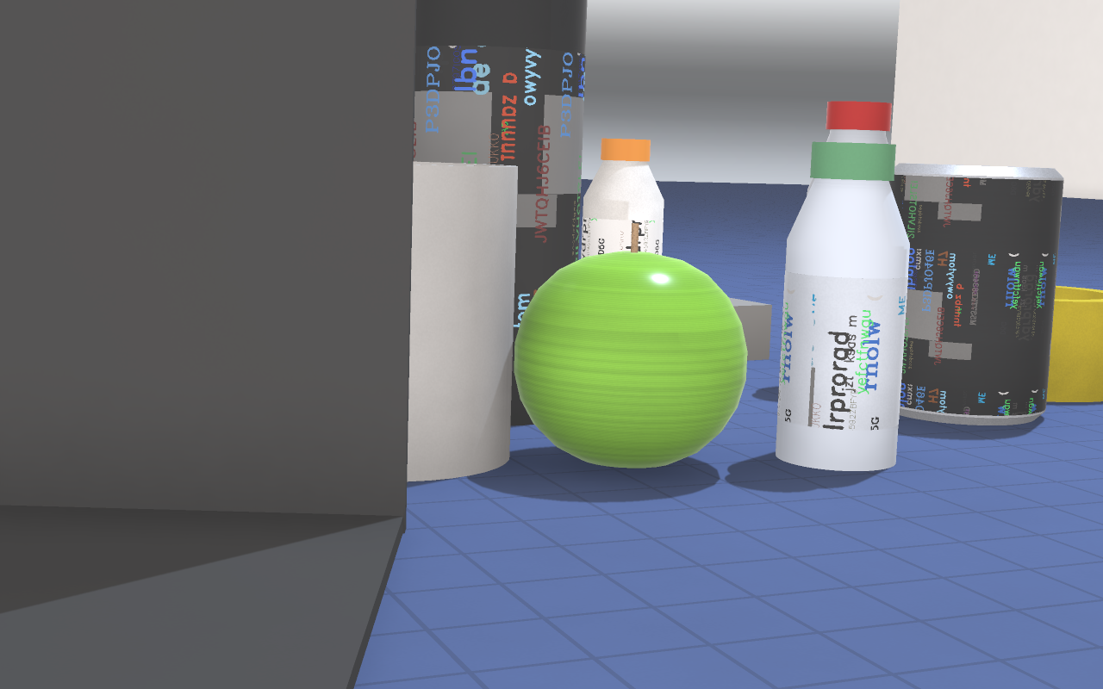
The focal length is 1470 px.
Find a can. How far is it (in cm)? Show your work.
Location: (978, 290)
Opposite edges: (968, 424), (977, 165)
Apparent span = sqrt((977 - 968)**2 + (424 - 165)**2) = 259 px
Physical span ~ 10.9 cm
Distance from the camera = focal length * physical span / apparent span = 1470 * 10.9 / 259 = 61.9 cm
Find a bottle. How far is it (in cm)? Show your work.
Location: (844, 314)
Opposite edges: (835, 469), (853, 143)
Apparent span = sqrt((853 - 835)**2 + (469 - 143)**2) = 326 px
Physical span ~ 11.6 cm
Distance from the camera = focal length * physical span / apparent span = 1470 * 11.6 / 326 = 52.3 cm
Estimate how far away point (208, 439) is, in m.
0.420
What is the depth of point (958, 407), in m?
0.626
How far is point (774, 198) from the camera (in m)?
3.901
